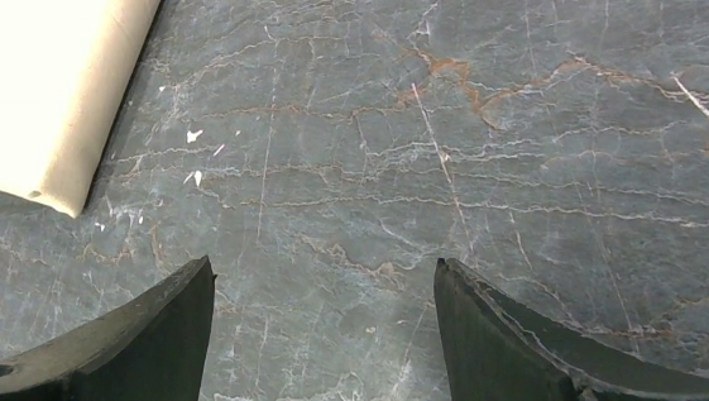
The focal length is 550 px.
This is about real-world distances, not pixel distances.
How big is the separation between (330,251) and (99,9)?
0.656ft

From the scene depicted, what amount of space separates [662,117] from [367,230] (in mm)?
105

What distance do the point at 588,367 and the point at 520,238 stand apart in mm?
109

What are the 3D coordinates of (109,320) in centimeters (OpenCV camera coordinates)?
(-4.4, 2.2, 9.6)

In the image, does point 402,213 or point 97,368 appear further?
point 402,213

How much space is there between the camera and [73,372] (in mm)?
71

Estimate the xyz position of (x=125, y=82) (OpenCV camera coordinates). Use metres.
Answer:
(-0.135, -0.070, 0.317)

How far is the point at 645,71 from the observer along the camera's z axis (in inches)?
7.03

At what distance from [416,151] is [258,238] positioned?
0.260 feet

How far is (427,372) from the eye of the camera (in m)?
0.18

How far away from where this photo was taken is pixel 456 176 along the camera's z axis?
0.20 metres

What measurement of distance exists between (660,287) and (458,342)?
2.93 inches

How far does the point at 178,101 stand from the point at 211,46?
0.04m

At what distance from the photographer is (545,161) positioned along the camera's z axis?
186 millimetres

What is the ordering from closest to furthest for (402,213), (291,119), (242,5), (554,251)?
(554,251) → (402,213) → (291,119) → (242,5)

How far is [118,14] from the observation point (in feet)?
0.99

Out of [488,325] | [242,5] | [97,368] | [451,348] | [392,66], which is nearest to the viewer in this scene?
[97,368]

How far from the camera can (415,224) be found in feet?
0.67

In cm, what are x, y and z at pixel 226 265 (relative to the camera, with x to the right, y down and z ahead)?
(-5.7, 2.9, 24.2)

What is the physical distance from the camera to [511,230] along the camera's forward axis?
0.606ft

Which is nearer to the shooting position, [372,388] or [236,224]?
[372,388]

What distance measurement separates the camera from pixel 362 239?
0.21m

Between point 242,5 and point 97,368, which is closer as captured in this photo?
point 97,368
